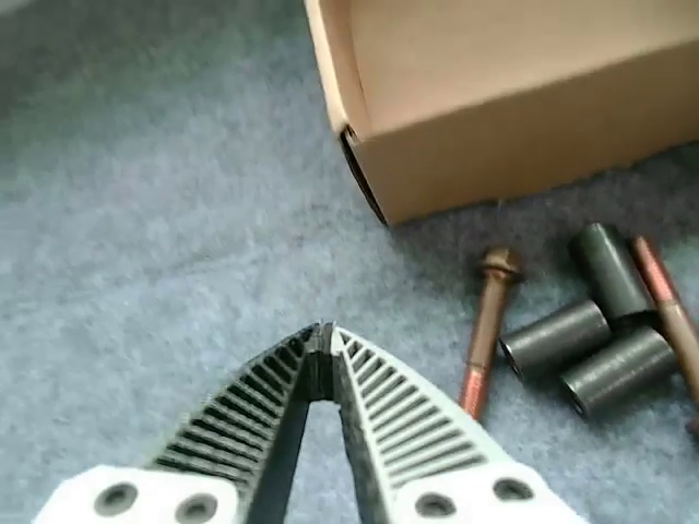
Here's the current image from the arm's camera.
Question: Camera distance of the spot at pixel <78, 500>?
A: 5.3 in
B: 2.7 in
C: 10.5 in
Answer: B

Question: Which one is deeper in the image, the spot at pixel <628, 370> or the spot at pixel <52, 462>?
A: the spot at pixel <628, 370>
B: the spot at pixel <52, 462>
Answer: B

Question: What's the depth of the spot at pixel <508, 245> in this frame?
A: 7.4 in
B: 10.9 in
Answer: A

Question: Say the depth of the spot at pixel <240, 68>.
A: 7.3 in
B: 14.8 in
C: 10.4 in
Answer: C

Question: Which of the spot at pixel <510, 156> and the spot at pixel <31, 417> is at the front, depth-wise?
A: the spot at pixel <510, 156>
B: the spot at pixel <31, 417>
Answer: A

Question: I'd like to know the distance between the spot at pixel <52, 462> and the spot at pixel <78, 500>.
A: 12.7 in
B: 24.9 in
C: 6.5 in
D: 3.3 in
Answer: C

